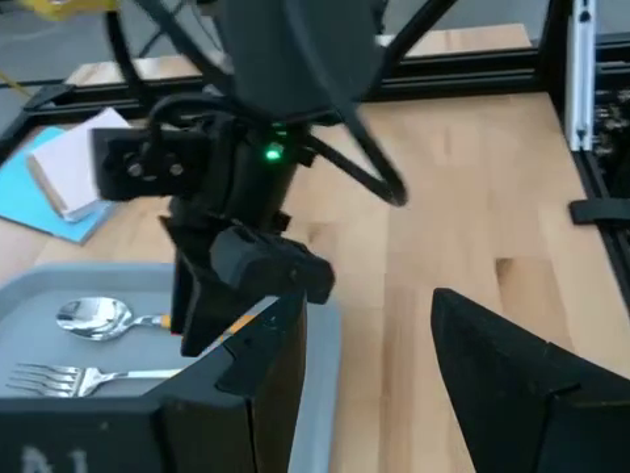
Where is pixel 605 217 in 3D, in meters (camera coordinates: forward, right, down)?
(0.360, 0.255, -0.017)

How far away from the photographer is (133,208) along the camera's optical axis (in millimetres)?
495

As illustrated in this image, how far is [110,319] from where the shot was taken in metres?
0.390

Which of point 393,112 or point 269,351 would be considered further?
point 393,112

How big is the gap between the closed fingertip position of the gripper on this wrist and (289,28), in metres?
0.113

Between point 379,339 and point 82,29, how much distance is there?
3800 millimetres

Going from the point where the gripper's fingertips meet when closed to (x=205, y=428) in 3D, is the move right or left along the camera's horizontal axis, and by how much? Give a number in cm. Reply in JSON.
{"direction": "left", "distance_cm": 2.6}

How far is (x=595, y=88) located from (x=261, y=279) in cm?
50.1

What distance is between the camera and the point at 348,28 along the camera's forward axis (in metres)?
0.163

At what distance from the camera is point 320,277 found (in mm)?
205

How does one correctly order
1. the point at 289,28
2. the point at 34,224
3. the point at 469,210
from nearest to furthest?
the point at 289,28 < the point at 469,210 < the point at 34,224

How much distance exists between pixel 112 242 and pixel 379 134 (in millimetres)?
324

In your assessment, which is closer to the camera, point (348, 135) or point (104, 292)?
point (104, 292)

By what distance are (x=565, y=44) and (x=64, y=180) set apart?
0.591 meters

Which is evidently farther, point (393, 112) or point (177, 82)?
point (177, 82)

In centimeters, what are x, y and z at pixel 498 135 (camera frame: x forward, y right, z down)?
(46.5, 20.4, -11.2)

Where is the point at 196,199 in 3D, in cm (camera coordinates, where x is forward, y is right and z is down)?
(23.9, -6.6, -2.1)

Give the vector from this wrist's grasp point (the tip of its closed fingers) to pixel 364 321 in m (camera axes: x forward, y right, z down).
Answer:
(0.241, 0.026, 0.050)

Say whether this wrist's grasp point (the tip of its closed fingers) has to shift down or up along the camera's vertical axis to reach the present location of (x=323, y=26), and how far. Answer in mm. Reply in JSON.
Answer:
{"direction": "up", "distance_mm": 99}

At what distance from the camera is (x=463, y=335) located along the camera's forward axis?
85 mm

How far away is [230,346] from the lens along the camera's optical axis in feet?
0.245

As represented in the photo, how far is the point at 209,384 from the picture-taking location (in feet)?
0.202

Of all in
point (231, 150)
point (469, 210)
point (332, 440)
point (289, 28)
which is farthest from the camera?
point (469, 210)

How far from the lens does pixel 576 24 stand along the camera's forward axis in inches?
16.62

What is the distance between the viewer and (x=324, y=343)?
1.112ft

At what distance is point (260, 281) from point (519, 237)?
0.915 feet

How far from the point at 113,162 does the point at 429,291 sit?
0.259 metres
